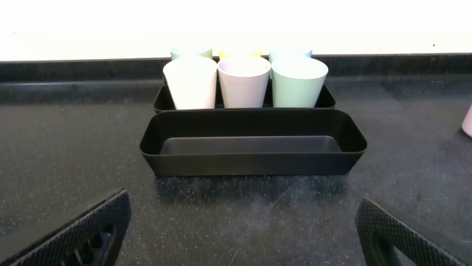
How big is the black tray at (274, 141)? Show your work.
Real size ≈ 26.4 cm
Opposite edges: (140, 143), (365, 140)
Size in pixels = √((365 - 140)² + (143 - 140)²) = 225 px
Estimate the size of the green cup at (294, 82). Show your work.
Real size ≈ 6.6 cm
Opposite edges: (272, 82), (323, 82)
Size in pixels = 323 - 272 = 51 px
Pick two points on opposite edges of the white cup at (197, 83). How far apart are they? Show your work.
Real size ≈ 6.7 cm
Opposite edges: (167, 83), (215, 83)
Size in pixels = 215 - 167 = 48 px
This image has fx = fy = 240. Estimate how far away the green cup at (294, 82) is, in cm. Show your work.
Depth = focal length · real size / size in pixels = 240 · 6.6 / 51 = 31.1 cm
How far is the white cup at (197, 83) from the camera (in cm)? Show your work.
Depth = focal length · real size / size in pixels = 240 · 6.7 / 48 = 33.5 cm
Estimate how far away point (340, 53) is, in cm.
47.1
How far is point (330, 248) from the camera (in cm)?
22.2
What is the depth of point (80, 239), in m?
0.068
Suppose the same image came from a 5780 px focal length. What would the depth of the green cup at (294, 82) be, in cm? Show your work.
Depth = focal length · real size / size in pixels = 5780 · 6.6 / 51 = 748.0 cm
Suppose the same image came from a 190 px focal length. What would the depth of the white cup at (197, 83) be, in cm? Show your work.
Depth = focal length · real size / size in pixels = 190 · 6.7 / 48 = 26.5 cm
